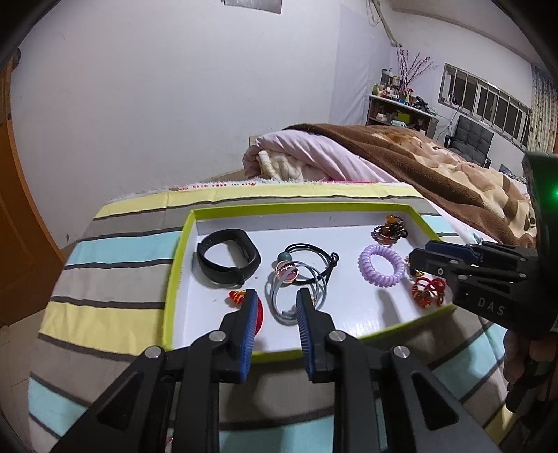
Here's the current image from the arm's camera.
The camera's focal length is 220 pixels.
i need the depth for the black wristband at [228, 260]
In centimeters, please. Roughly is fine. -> Close to 21 cm.
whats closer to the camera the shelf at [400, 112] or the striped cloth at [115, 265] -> That would be the striped cloth.
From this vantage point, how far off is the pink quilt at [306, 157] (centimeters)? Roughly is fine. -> Around 52 cm.
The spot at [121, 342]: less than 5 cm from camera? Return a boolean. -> false
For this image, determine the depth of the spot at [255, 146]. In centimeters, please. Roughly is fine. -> Around 60 cm.
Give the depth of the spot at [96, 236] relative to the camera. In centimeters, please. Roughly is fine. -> The camera is 22 cm from the spot at [96, 236].
